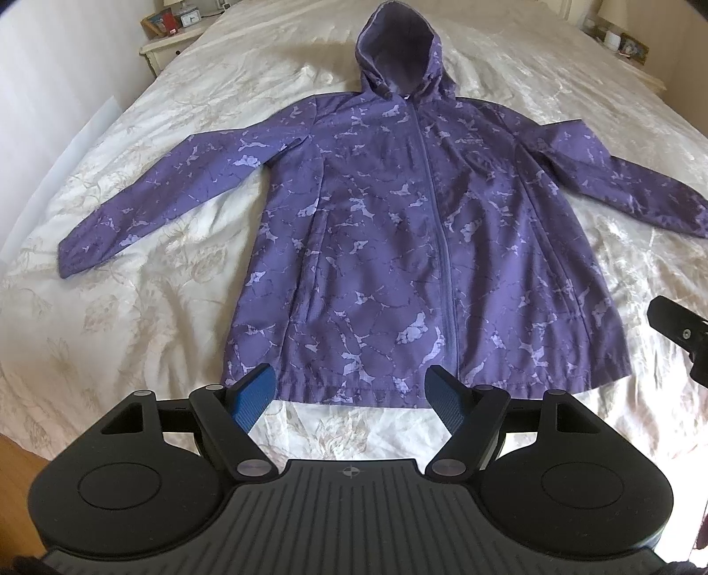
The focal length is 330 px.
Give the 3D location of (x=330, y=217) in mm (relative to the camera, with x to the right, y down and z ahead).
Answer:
(-31, -103, 407)

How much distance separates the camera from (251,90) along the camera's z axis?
1.870ft

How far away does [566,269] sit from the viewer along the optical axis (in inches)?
14.51

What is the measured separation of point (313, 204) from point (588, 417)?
39.7 cm

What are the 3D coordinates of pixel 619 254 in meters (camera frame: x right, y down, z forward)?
(0.401, -0.068, 0.381)

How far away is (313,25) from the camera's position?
747mm

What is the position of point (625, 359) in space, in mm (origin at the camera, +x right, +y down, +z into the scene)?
(329, 74, 299)

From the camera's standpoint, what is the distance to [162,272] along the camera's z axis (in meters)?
0.366

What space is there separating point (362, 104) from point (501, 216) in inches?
12.06

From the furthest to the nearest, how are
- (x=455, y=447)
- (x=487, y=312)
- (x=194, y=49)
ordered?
(x=194, y=49), (x=487, y=312), (x=455, y=447)

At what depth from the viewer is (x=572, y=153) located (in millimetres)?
443

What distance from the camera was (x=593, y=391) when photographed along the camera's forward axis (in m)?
0.304

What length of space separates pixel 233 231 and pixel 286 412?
0.775 feet

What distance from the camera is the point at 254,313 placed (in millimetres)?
342

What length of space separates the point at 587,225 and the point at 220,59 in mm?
935

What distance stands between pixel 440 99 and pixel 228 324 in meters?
0.528

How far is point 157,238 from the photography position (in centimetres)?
39.2

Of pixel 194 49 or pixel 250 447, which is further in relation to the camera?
pixel 194 49

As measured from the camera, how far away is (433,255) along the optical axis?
377mm

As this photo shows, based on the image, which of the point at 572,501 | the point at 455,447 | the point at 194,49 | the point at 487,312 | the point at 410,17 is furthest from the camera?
the point at 194,49

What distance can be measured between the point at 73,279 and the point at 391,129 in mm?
562

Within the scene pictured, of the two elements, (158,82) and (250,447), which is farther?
(158,82)

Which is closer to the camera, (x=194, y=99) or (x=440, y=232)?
(x=440, y=232)
